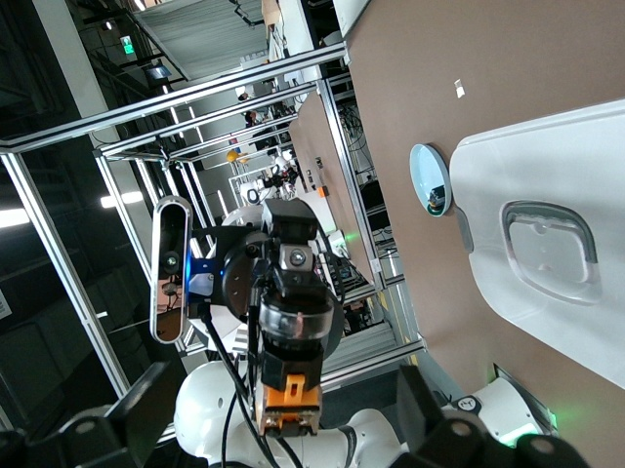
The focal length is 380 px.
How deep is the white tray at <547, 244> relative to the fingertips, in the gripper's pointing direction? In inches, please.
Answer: approx. 7.7in
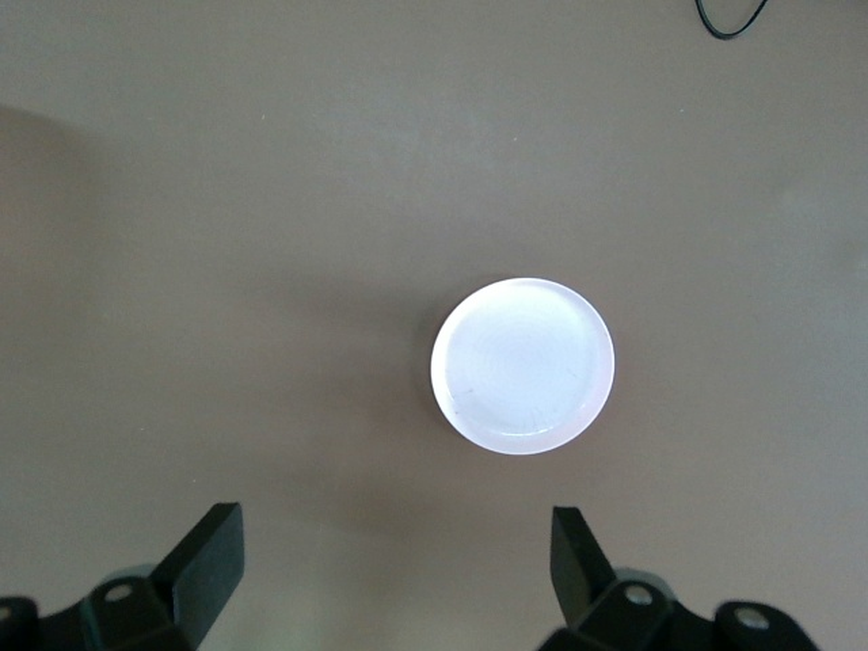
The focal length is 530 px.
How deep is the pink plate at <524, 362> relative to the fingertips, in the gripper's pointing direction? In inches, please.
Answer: approx. 14.8in
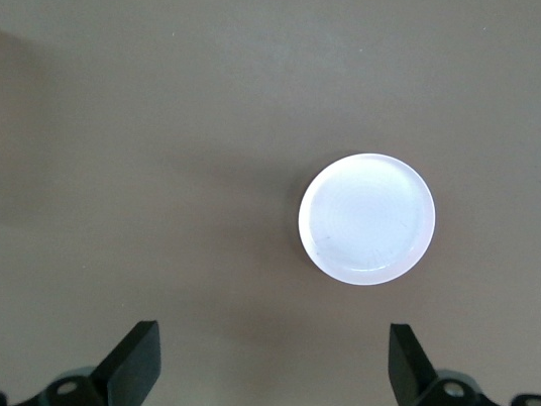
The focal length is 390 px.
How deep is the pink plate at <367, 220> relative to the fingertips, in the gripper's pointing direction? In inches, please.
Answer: approx. 14.8in
